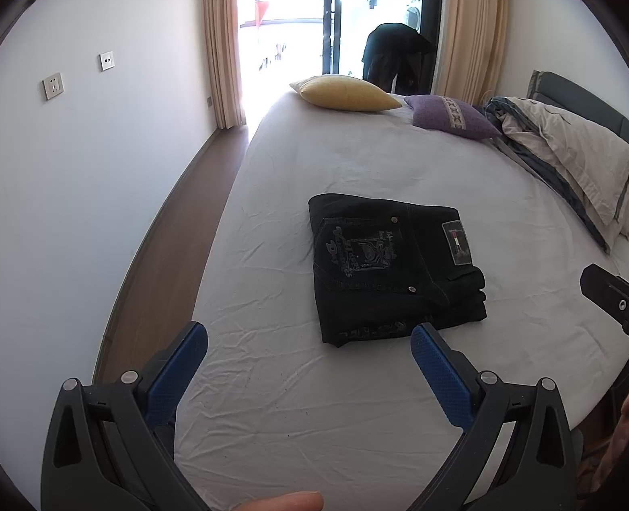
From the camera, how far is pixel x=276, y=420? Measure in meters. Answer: 0.234 m.
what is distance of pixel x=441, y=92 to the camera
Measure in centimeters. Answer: 188.5 cm.
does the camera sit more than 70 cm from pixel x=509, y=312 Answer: No.
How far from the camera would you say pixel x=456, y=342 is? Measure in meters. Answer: 0.294 m.
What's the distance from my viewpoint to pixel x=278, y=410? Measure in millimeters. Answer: 242 mm.
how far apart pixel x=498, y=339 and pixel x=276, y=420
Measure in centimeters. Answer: 34.3 cm.
